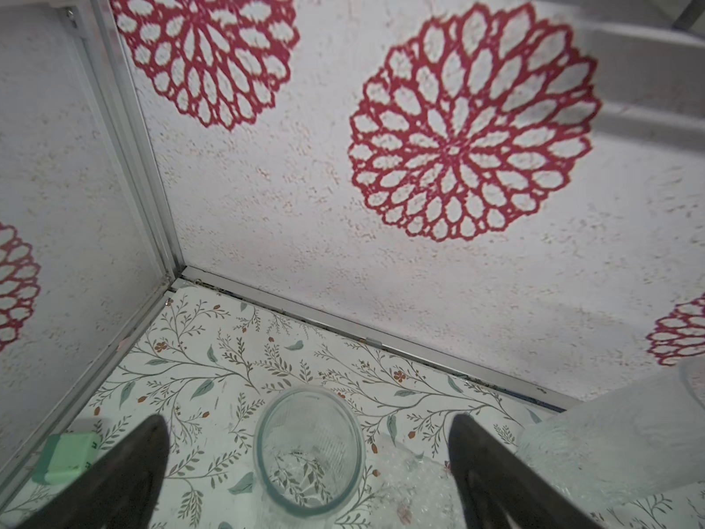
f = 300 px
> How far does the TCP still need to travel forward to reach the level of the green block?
Around 126 millimeters to go.
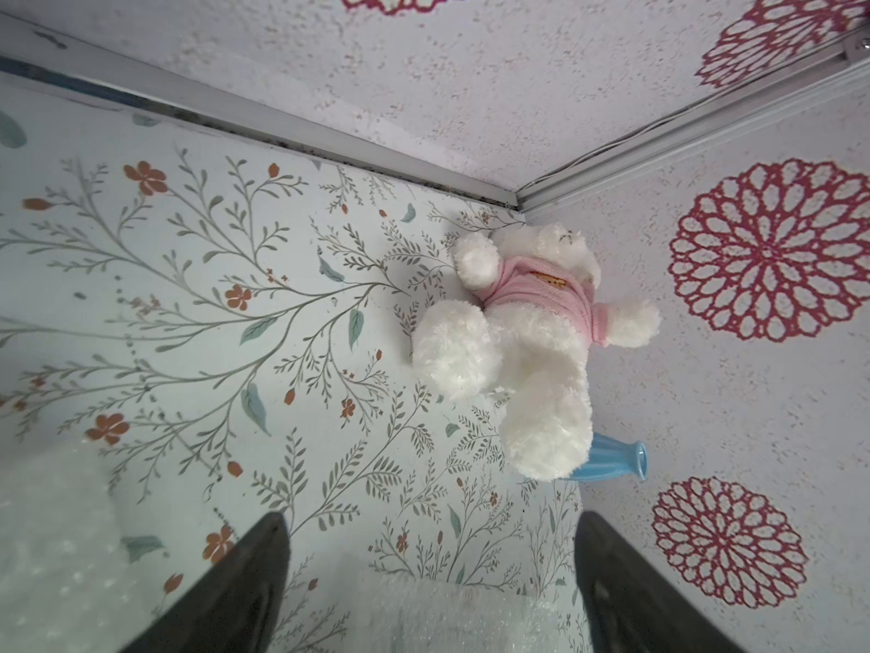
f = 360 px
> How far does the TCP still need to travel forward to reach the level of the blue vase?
Around 234 millimeters to go.
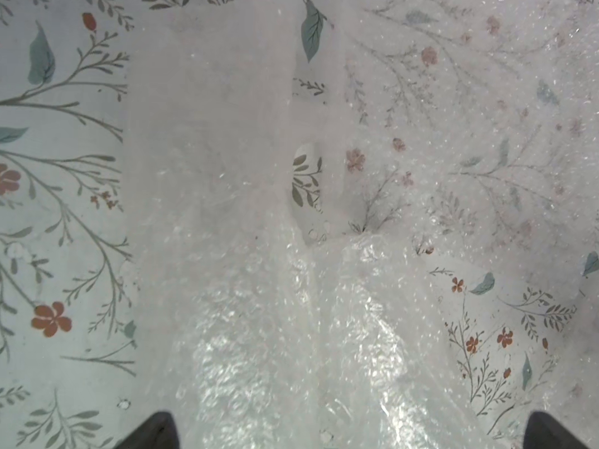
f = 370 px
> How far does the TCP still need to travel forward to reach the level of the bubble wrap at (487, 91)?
Around 264 millimeters to go.
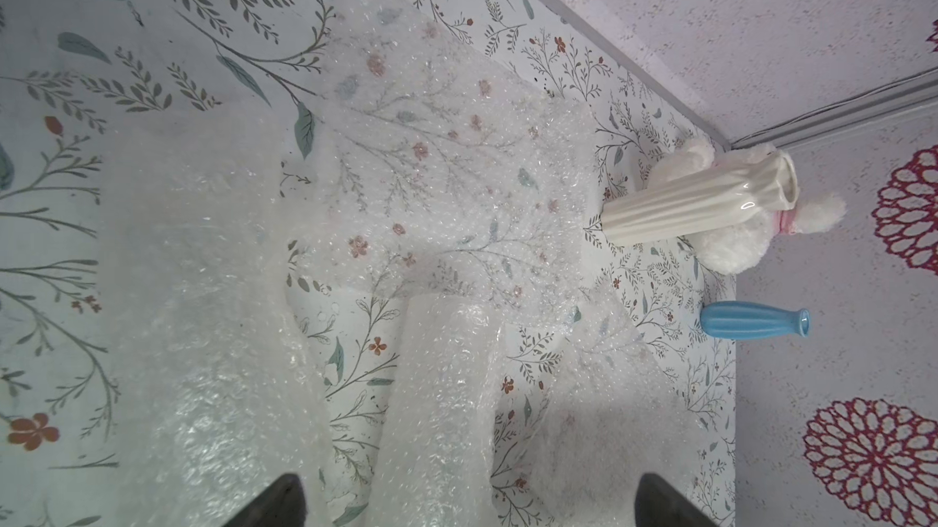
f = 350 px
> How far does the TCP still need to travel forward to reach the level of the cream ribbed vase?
Around 286 millimeters to go.
